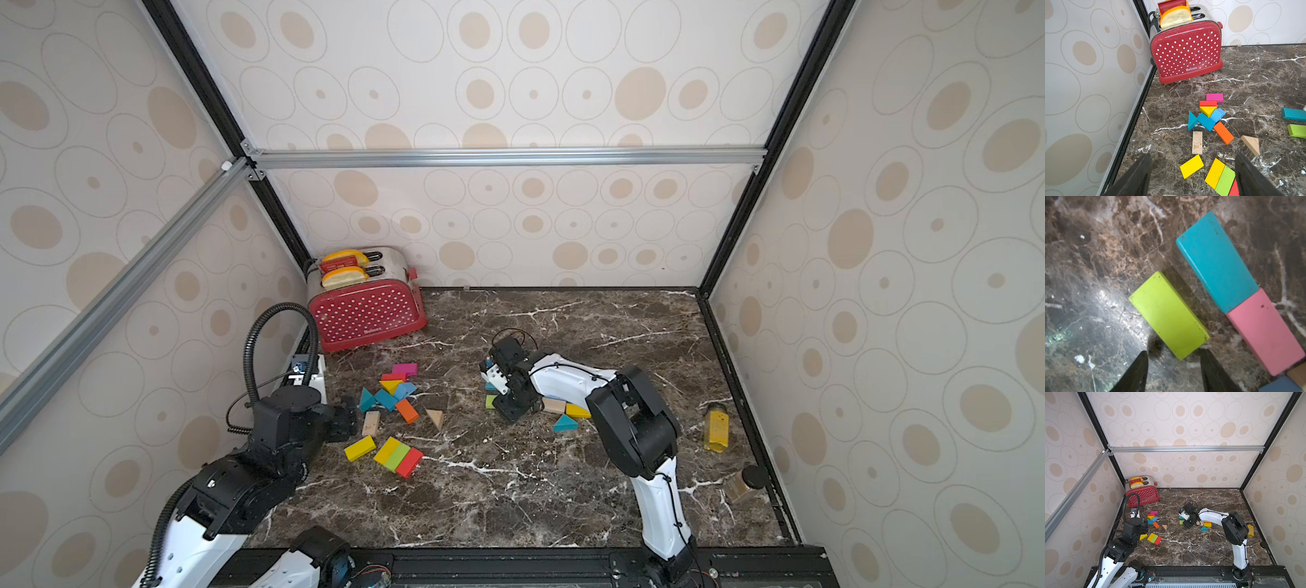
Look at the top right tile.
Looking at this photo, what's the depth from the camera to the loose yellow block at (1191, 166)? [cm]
I'd estimate 30.0 centimeters.
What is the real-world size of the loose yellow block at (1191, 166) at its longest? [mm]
I'd say 60 millimeters.
